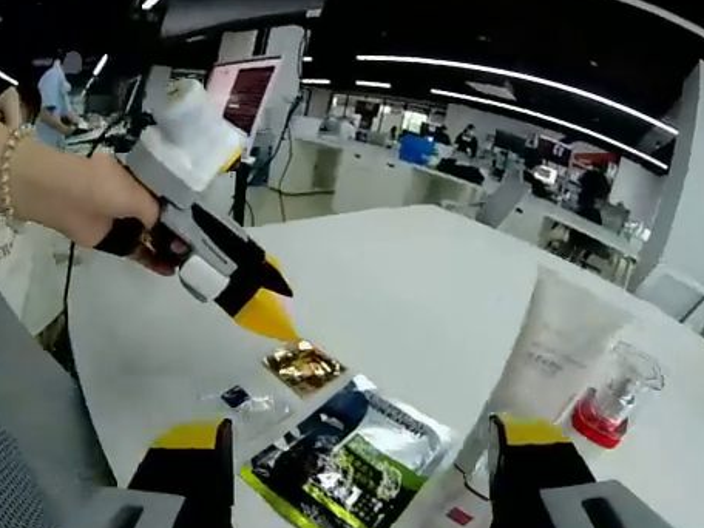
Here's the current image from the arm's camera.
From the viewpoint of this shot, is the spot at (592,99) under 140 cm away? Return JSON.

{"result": false}

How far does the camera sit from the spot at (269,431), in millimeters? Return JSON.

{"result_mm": 242}

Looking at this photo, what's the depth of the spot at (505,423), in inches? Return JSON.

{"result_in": 3.5}

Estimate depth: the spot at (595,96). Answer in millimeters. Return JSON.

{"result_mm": 3343}

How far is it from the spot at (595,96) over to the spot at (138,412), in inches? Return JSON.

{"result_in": 218.0}

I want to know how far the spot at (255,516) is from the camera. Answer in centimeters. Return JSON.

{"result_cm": 16.9}

